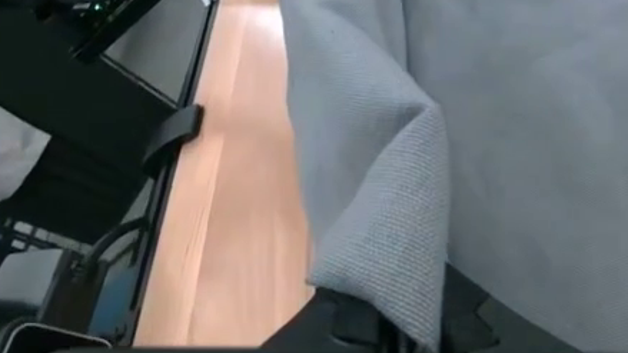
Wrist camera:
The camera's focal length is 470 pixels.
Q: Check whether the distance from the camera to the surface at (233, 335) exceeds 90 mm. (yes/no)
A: yes
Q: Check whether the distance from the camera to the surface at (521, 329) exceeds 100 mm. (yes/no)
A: no
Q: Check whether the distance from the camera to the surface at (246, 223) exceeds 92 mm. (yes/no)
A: yes
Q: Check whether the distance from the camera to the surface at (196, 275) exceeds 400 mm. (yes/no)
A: no
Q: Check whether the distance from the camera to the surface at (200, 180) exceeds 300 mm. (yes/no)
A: no
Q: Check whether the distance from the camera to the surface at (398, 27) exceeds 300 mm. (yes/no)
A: no
